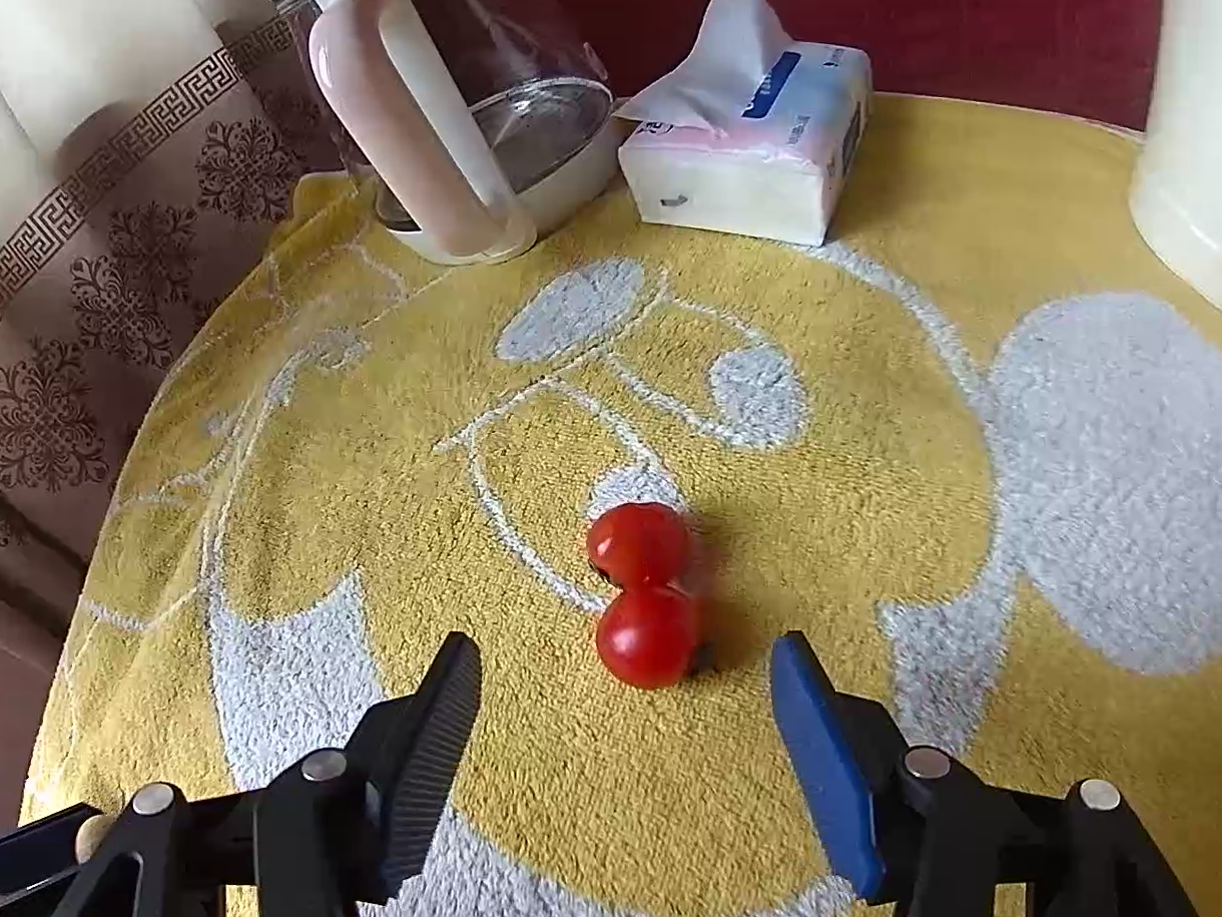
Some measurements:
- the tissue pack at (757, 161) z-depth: 218 mm
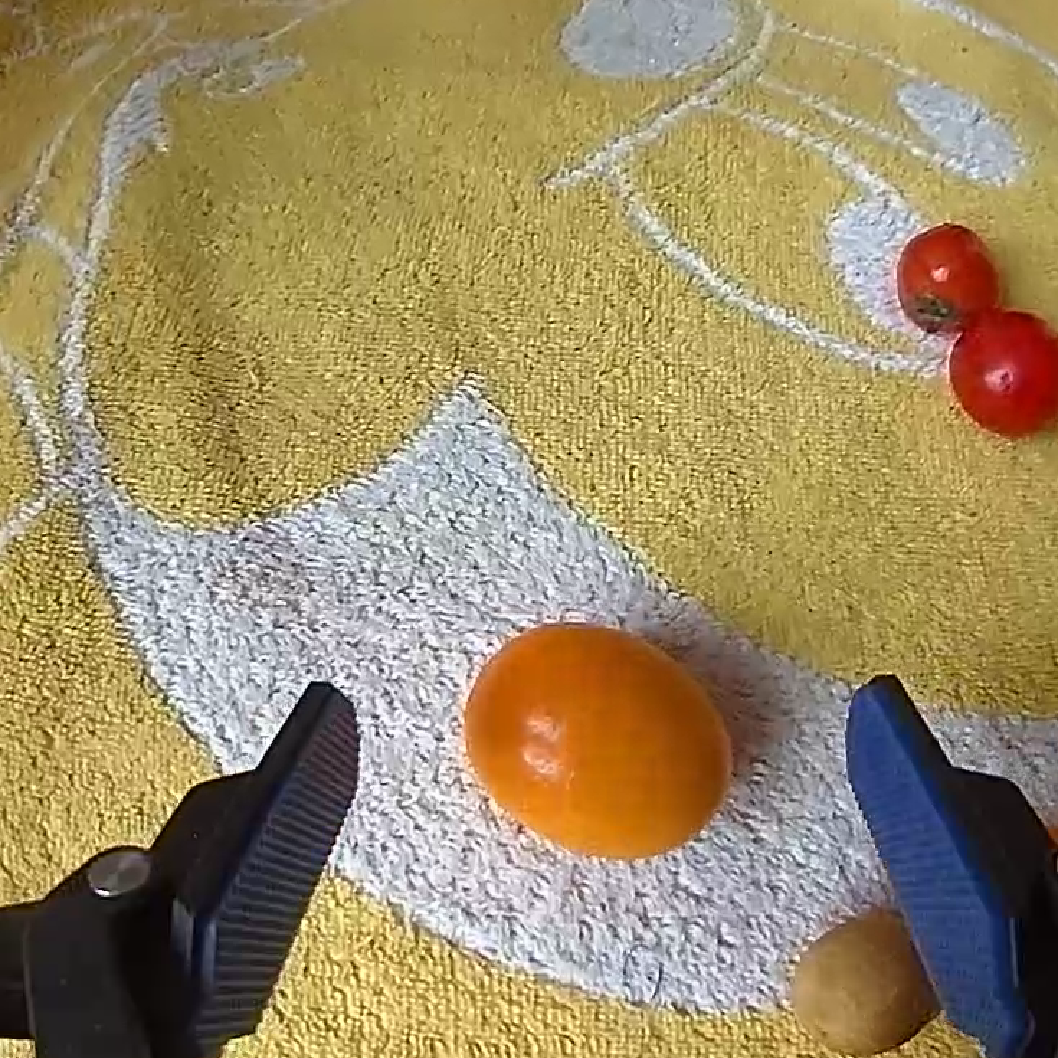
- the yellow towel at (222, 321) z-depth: 193 mm
